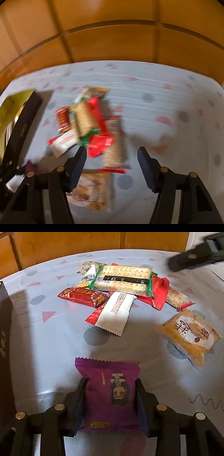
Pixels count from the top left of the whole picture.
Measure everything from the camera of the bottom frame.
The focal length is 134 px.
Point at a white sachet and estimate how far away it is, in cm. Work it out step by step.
Pixel: (115, 312)
Edge pixels: (104, 307), (128, 316)
Span in pixels = √((128 - 104)² + (316 - 307)²) = 26 px
True span ≈ 3.4 cm
Distance from the camera = focal length · true span / span in pixels = 134 · 3.4 / 26 = 17.5 cm
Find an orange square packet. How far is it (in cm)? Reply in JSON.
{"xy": [190, 335], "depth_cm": 13.2}
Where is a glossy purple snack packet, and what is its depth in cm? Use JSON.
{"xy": [111, 390], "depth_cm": 9.6}
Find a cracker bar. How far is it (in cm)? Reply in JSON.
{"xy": [124, 280], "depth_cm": 18.6}
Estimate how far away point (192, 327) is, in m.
0.142
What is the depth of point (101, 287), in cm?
20.2
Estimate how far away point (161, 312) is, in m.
0.192
